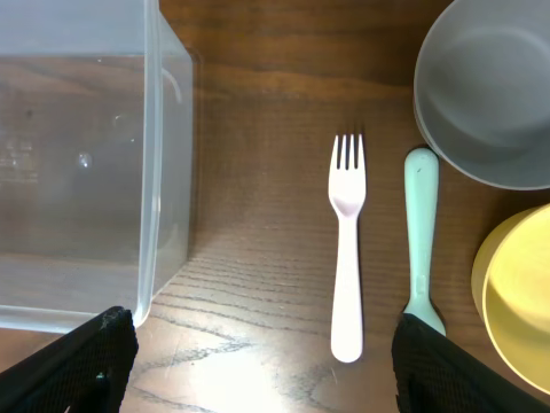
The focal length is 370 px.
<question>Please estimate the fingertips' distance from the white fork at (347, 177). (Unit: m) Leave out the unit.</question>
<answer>0.185</answer>
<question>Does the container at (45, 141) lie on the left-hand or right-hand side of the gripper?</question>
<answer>left</answer>
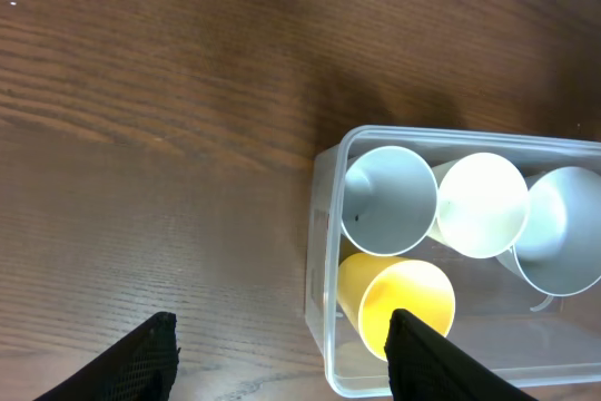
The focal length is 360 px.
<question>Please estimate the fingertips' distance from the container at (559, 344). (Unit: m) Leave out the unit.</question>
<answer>0.400</answer>
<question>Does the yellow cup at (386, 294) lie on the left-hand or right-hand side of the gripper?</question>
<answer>right</answer>
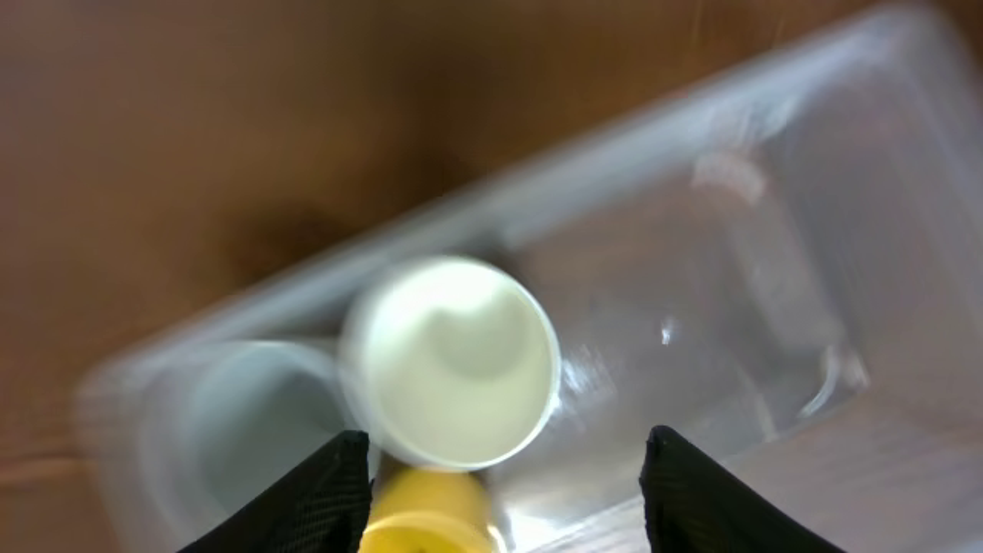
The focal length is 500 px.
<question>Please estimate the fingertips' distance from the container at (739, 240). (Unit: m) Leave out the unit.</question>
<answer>0.235</answer>
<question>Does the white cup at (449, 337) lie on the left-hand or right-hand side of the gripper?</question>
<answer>left</answer>
